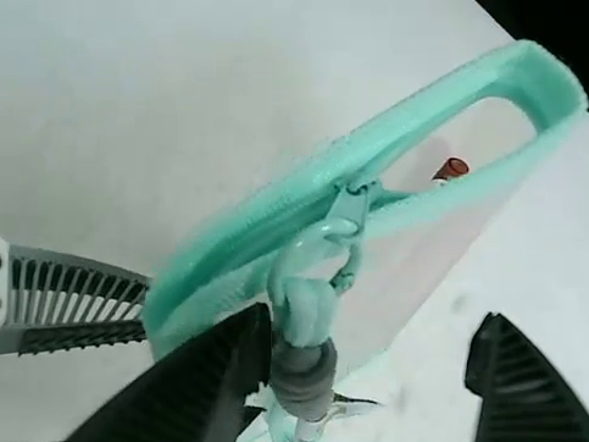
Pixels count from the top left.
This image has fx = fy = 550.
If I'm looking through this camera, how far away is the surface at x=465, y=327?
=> 344 millimeters
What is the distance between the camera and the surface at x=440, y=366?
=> 332 millimeters
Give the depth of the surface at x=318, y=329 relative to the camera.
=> 122 millimeters
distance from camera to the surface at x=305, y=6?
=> 388 millimeters
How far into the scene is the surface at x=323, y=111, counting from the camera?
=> 366 millimeters
